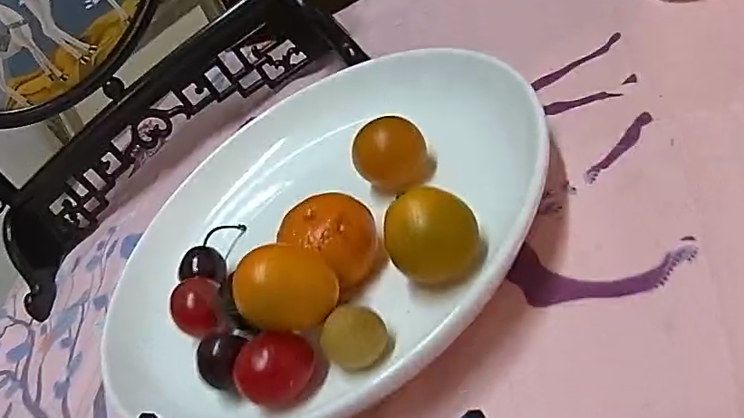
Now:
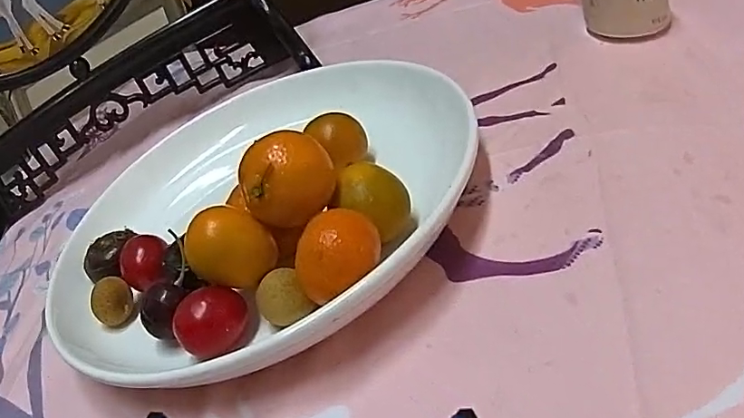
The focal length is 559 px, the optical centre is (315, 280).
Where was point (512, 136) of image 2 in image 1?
[584, 125]
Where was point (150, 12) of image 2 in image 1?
[185, 13]
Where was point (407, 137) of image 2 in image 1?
[469, 136]
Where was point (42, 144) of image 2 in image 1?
[86, 170]
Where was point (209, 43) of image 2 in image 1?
[246, 44]
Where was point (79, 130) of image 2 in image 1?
[123, 150]
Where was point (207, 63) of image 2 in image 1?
[247, 66]
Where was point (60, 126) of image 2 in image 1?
[102, 149]
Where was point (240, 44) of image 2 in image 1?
[279, 42]
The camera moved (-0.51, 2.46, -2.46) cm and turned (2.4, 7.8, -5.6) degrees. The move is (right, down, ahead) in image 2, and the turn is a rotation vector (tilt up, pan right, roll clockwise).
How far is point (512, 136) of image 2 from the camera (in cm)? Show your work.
Same point in image 1: (584, 125)
Lens distortion: too large to triangulate
Estimated depth ≈ 27.6 cm
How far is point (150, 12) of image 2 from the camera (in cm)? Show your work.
Same point in image 1: (185, 13)
Lens distortion: too large to triangulate
Estimated depth ≈ 113.4 cm
